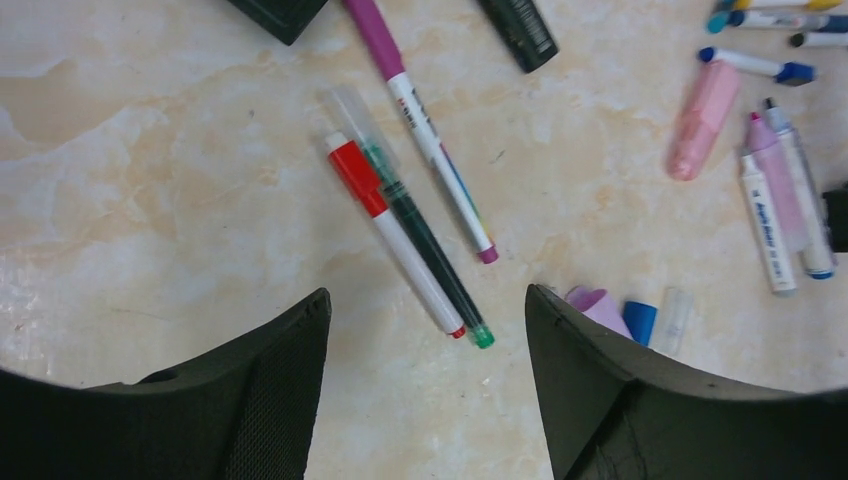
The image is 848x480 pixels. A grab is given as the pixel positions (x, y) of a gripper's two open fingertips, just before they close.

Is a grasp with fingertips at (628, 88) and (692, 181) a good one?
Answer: No

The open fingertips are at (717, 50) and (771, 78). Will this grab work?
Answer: No

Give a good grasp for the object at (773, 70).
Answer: [[679, 34], [734, 128]]

